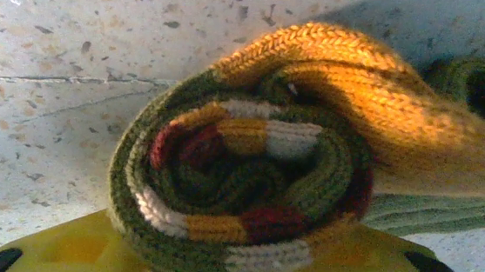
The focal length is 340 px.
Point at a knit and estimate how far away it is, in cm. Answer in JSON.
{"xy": [242, 173], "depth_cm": 6.2}
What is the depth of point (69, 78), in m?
0.068
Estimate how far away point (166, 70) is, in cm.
7.1
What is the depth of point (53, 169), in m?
0.086
